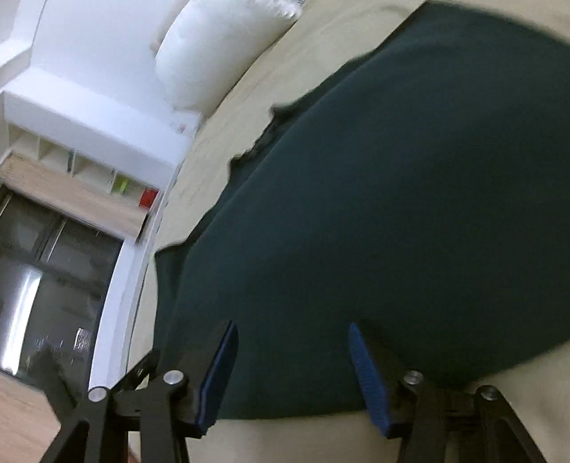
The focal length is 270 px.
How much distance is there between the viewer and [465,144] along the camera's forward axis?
0.114m

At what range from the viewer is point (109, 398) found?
6.1cm

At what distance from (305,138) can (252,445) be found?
248 mm

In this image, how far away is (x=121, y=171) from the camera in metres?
1.865

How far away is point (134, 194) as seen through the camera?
2.197m

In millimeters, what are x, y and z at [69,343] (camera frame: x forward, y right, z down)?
(1587, -1805, 879)

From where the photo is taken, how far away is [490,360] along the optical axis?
0.070 metres

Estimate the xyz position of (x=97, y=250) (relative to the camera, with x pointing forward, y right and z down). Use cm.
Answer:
(207.1, -172.4, 14.0)

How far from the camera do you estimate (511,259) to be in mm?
81

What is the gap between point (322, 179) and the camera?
0.191 m

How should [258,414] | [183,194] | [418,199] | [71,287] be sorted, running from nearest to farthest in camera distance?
[418,199]
[258,414]
[183,194]
[71,287]

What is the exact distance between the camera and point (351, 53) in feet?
0.923

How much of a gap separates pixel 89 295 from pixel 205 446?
2.370 meters

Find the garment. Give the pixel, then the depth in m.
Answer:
(424, 191), 0.125 m

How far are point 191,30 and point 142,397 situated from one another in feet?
3.837

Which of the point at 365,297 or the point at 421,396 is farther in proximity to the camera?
the point at 365,297

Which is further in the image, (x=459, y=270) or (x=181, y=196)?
(x=181, y=196)

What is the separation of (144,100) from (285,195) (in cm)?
217.8
